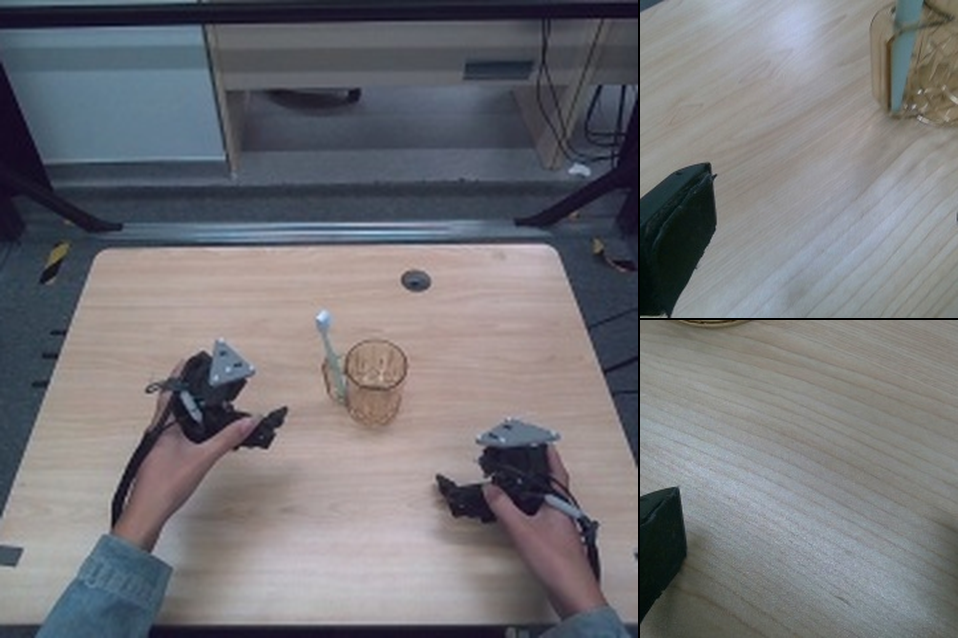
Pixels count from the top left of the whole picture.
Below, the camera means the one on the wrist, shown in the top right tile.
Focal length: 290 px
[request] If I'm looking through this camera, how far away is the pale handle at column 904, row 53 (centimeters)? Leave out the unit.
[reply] 15.9
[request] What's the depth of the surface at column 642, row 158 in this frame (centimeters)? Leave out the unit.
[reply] 23.0
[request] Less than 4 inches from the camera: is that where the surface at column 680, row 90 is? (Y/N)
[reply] N
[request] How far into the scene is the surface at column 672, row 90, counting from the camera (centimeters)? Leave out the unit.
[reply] 26.7
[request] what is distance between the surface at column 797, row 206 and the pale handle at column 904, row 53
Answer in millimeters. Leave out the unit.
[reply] 114
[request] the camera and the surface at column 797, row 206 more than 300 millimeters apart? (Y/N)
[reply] N
